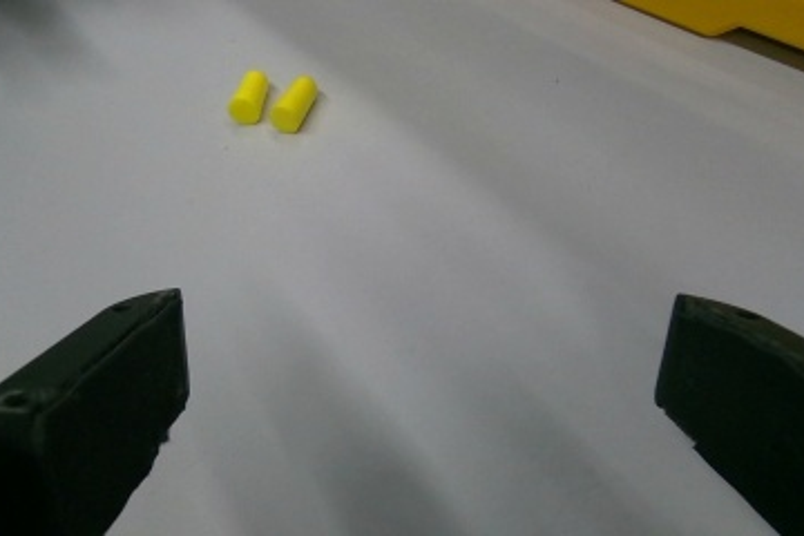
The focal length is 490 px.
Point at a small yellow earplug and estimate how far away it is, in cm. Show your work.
Position in the image: (289, 112)
Endpoints: (279, 130), (309, 77)
Size in the image = sqrt((309 - 279)^2 + (130 - 77)^2) = 61 px
True size: about 2.5 cm
Depth = focal length * true size / size in the image = 490 * 2.5 / 61 = 20.1 cm
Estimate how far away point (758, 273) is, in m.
0.134
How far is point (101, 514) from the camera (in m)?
0.060
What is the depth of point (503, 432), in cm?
12.1
